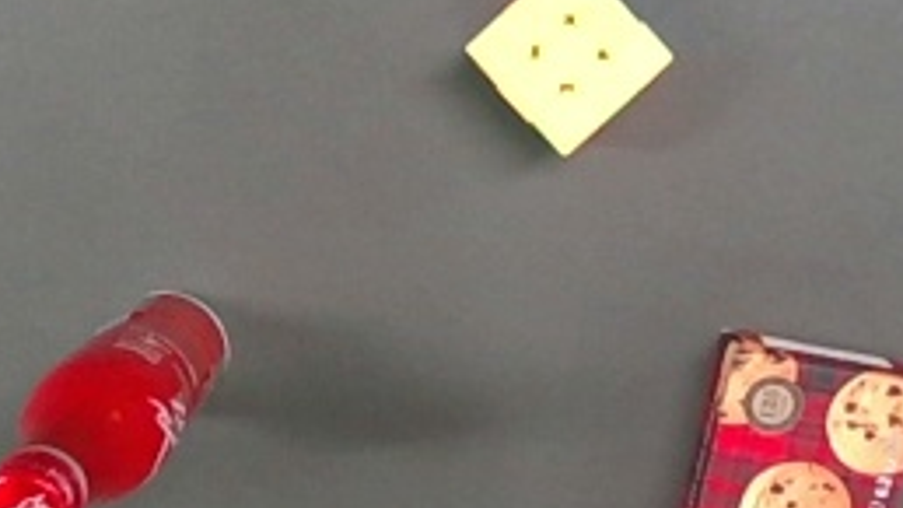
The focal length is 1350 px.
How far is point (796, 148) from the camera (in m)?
0.57
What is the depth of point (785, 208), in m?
0.58
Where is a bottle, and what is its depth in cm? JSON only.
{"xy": [103, 418], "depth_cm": 45.5}
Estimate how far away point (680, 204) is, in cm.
57.5
